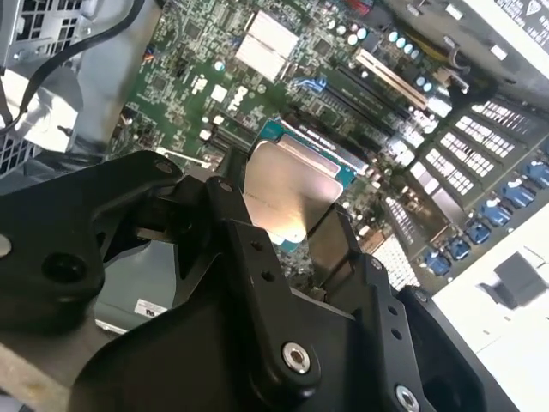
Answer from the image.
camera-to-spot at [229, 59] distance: 31.5 cm
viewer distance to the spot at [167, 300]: 34.8 cm
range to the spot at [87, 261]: 6.4 cm
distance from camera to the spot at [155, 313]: 32.9 cm
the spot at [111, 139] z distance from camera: 35.4 cm
